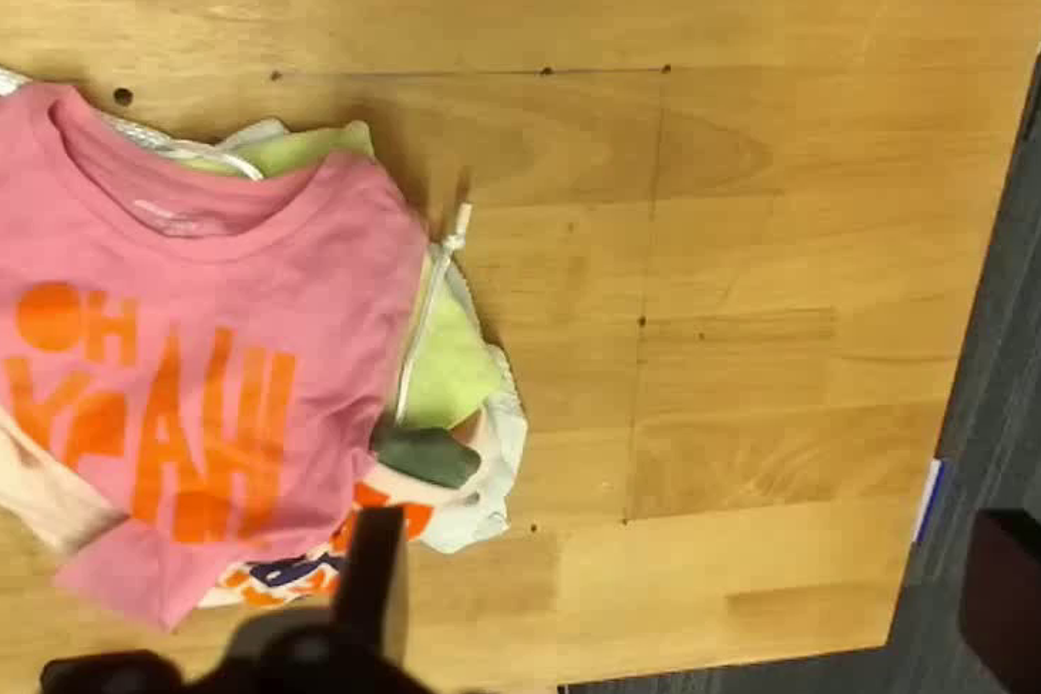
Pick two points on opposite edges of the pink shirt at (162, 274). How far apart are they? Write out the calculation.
Physical size ≈ 27.1 cm
Edge pixels: (48, 85), (323, 541)
Size in the image = √((323 − 48)² + (541 − 85)²) = 533 px
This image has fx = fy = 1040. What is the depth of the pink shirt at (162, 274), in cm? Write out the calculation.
Depth = focal length × physical size / size in the image = 1040 × 27.1 / 533 = 52.9 cm
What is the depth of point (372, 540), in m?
0.143
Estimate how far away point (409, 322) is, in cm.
53.3
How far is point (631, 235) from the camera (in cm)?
62.5
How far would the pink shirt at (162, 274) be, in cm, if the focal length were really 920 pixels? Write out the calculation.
Depth = focal length × physical size / size in the image = 920 × 27.1 / 533 = 46.8 cm
